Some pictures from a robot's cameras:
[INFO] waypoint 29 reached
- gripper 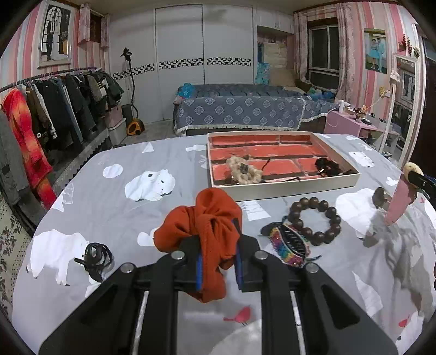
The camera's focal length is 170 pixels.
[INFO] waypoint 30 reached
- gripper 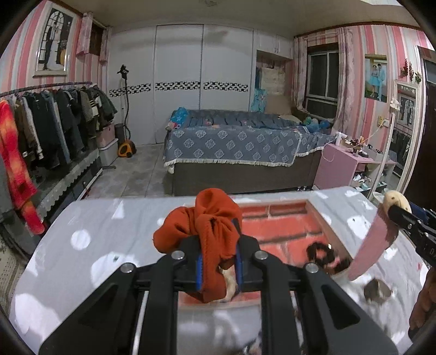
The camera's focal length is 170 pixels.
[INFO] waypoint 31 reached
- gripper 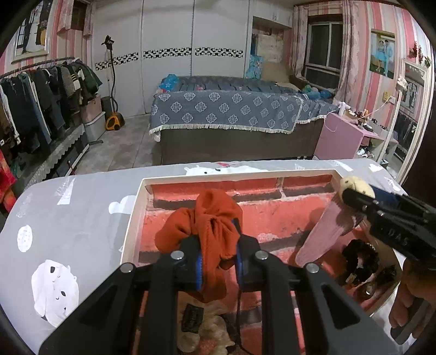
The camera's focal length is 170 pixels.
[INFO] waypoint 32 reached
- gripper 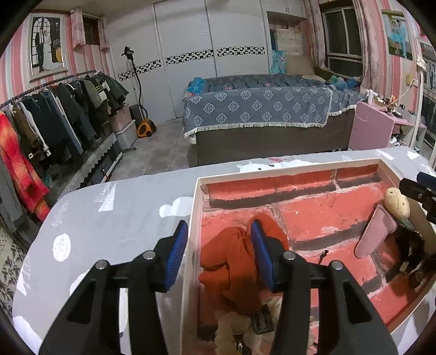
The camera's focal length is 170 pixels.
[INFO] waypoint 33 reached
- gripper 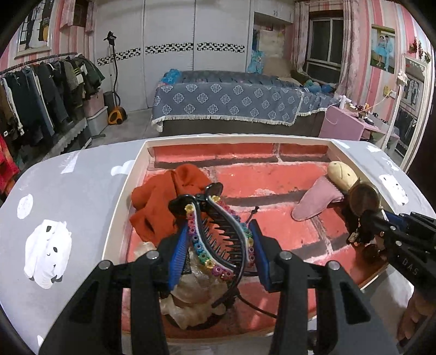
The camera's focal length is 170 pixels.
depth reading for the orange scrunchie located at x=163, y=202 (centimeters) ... 12.1
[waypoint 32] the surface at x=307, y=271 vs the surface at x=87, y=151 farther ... surface at x=87, y=151
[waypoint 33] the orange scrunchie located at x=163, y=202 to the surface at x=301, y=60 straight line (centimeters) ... 355.6
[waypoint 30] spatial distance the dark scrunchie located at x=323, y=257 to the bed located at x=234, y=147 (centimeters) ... 127.5
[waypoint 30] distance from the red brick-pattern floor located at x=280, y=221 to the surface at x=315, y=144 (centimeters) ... 162.6
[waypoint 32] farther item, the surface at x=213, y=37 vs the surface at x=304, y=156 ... surface at x=213, y=37
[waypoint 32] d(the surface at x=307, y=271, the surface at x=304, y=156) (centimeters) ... 27.5
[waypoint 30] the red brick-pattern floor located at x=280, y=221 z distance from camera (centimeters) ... 38.4
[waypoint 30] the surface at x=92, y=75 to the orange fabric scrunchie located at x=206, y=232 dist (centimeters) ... 344.0
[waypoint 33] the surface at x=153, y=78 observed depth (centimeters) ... 256.1
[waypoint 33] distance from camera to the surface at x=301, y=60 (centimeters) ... 231.4
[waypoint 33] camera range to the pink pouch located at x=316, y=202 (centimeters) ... 17.4
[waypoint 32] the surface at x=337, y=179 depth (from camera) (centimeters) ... 22.4
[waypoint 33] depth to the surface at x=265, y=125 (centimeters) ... 142.3
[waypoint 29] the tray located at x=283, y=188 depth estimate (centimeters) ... 27.4
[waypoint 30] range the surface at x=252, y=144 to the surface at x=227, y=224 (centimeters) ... 145.9
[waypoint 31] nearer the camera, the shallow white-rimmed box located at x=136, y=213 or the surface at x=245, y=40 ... shallow white-rimmed box located at x=136, y=213
